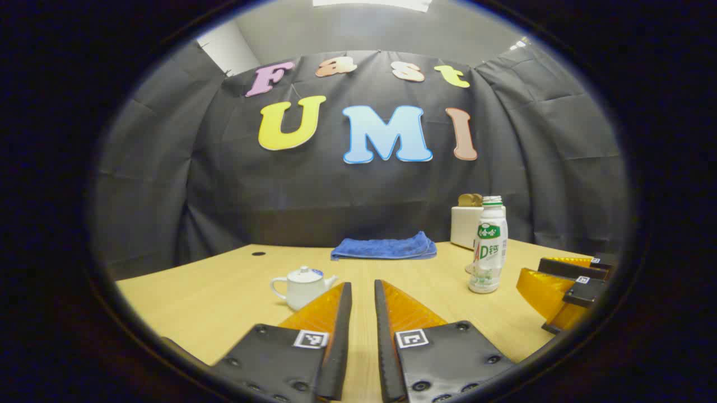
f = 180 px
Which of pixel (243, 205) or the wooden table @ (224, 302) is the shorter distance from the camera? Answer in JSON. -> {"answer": "wooden table @ (224, 302)"}
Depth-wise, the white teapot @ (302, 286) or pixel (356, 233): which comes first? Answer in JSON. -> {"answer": "white teapot @ (302, 286)"}
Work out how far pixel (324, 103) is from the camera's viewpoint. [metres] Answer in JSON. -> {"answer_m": 0.737}
